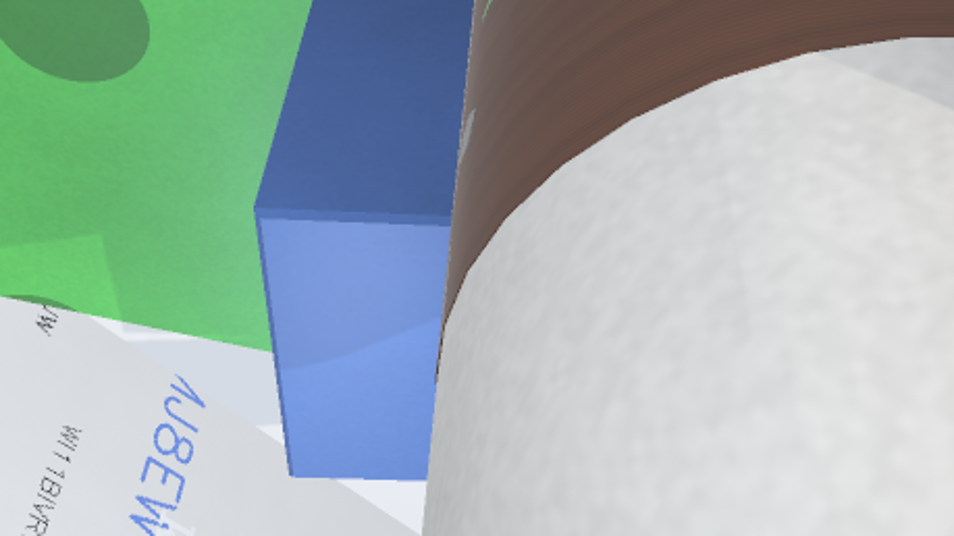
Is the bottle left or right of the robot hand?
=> right
